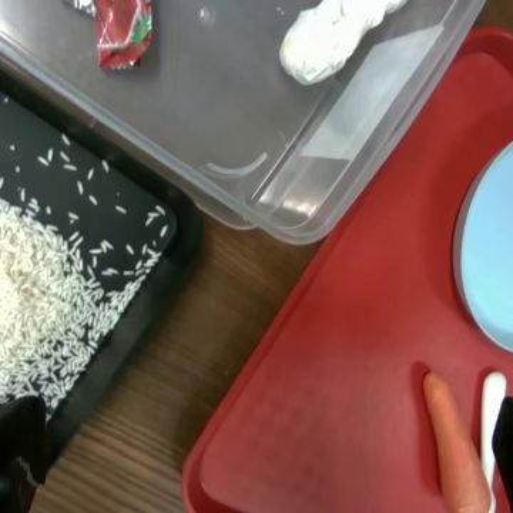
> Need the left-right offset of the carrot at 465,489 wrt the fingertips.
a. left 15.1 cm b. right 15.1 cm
b
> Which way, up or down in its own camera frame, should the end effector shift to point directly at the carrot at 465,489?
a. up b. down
b
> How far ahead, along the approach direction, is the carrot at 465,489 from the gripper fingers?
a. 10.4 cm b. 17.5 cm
b
